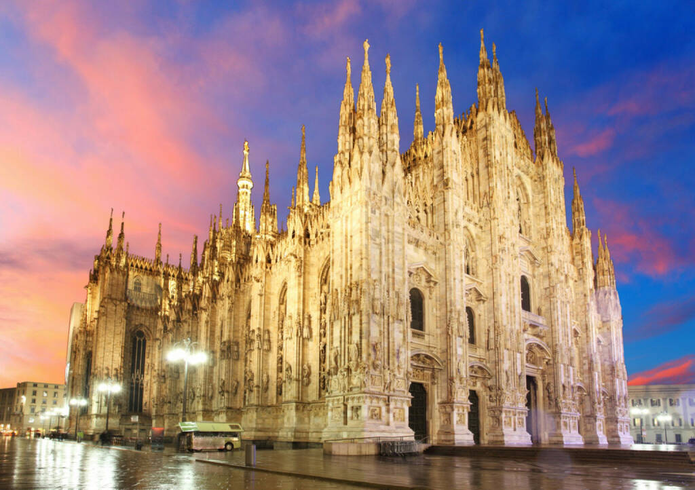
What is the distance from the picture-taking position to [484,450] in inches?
1141

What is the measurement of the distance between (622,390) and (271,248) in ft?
105

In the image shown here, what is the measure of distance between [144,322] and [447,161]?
163 ft

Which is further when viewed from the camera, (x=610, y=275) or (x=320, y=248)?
(x=610, y=275)

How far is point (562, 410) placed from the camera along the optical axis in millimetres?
40781

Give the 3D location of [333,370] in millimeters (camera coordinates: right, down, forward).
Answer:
(-751, 6798, 30969)

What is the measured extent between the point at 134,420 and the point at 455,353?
2539 cm

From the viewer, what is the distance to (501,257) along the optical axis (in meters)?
39.6

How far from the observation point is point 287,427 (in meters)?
37.2

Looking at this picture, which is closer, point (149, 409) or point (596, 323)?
point (596, 323)

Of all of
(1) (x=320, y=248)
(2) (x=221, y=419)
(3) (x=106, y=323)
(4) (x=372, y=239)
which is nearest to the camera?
(4) (x=372, y=239)

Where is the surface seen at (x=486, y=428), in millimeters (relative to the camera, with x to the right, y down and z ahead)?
(8871, 11733, 36656)

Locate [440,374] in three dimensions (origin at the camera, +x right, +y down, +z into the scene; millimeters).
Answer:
(5659, 7841, 34781)

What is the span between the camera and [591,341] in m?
46.7

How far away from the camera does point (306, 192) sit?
42.3 m

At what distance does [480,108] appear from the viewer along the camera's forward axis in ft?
142

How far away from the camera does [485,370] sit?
1468 inches

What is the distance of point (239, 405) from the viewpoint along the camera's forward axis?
152 feet

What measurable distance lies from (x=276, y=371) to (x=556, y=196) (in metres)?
27.0

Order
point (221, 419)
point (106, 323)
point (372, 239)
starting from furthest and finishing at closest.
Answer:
point (106, 323)
point (221, 419)
point (372, 239)

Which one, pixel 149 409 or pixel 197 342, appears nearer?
pixel 197 342

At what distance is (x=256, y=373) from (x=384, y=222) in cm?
1693

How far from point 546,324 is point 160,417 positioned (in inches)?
1545
